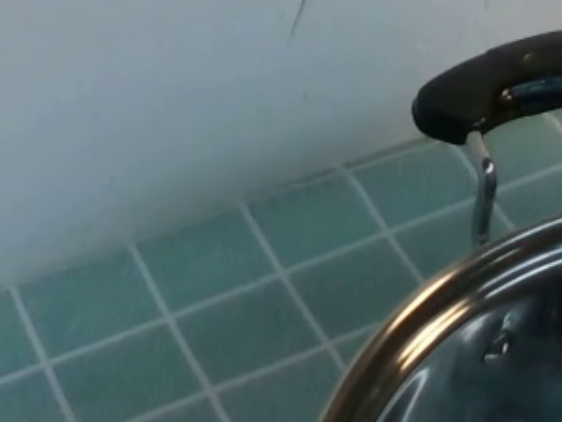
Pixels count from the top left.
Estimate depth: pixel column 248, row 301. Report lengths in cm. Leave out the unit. 47.2
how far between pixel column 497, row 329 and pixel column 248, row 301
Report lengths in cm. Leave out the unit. 18.0
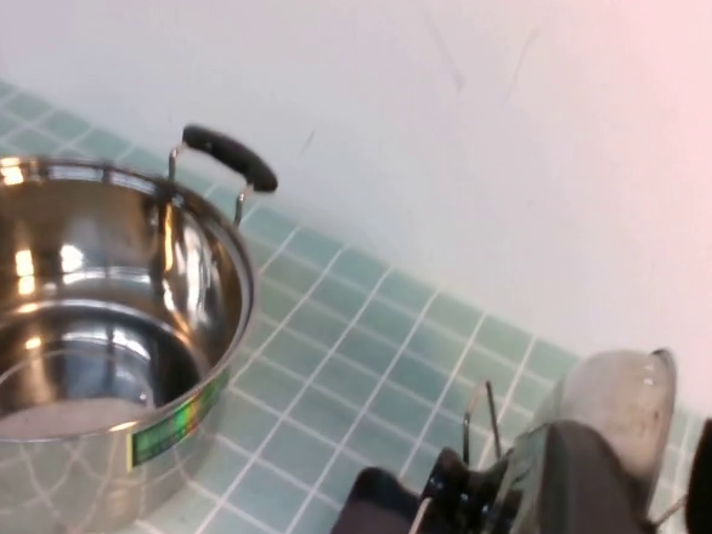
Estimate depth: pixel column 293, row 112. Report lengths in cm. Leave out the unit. 66.4
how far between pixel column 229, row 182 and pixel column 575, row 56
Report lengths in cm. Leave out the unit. 32.7
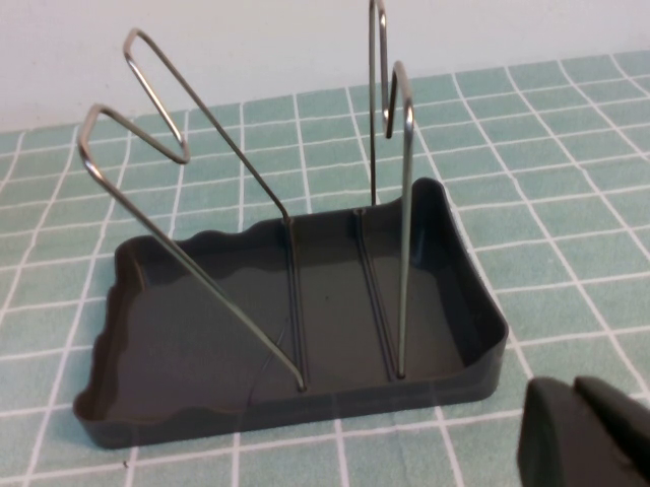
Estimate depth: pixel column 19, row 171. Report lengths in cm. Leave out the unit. 50.9
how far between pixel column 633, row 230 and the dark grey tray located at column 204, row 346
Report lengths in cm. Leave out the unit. 27.9
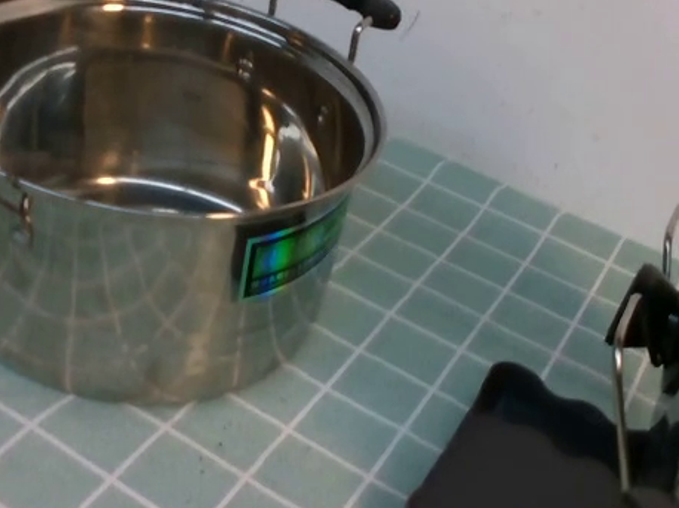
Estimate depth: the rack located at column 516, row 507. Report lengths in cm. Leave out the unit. 44.6
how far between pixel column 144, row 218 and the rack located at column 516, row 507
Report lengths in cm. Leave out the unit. 23.6
